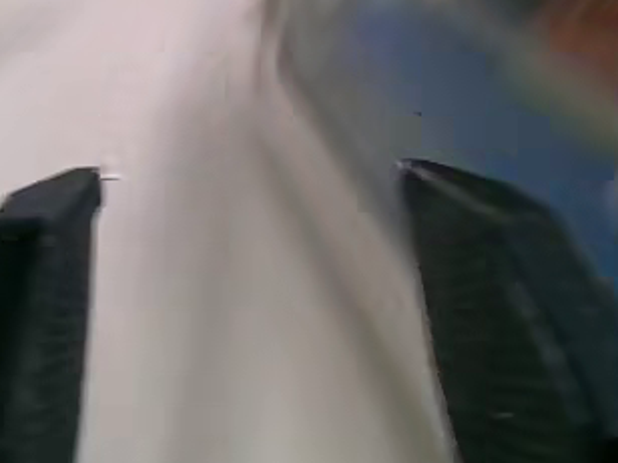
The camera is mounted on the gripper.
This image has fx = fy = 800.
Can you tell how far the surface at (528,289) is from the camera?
Around 7.0 centimeters.
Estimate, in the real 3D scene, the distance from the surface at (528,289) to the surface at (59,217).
Around 4.3 centimeters.
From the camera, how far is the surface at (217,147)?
Around 36.1 centimeters.
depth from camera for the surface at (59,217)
Around 7.5 centimeters.
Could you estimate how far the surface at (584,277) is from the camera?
Around 7.2 centimeters.
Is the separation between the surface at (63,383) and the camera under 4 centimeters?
No.
